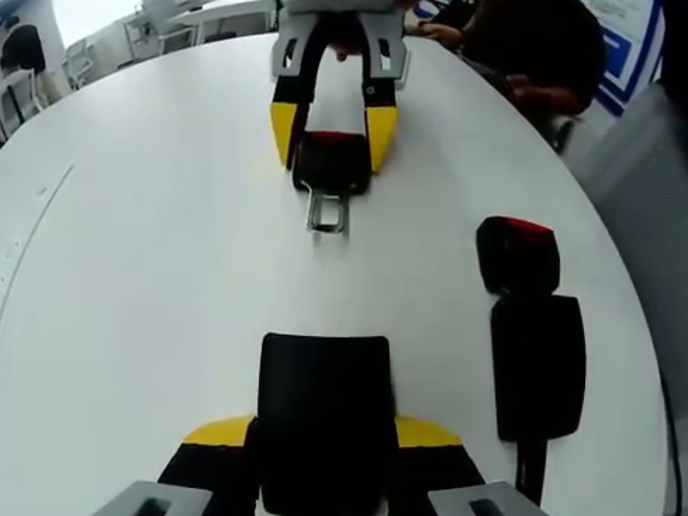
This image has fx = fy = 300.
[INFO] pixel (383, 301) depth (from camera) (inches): 6.1
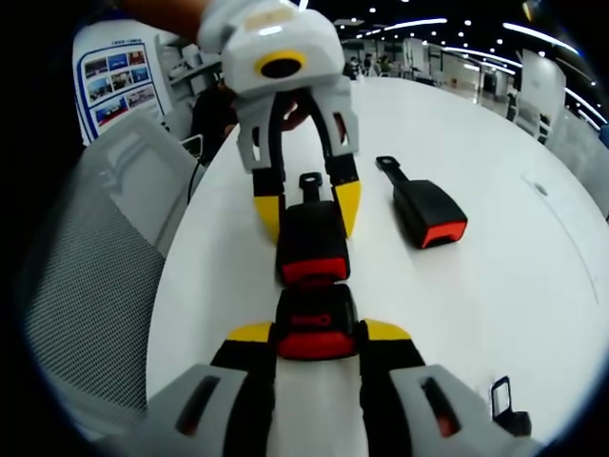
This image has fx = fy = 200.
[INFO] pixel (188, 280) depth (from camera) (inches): 6.7
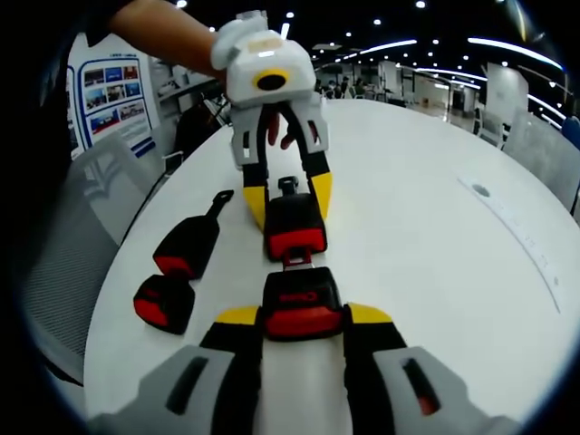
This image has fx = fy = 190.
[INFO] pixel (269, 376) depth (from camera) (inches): 3.7
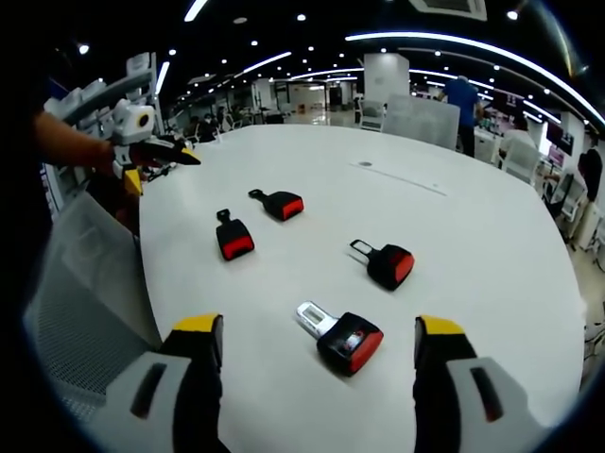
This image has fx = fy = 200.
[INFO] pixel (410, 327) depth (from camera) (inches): 7.0
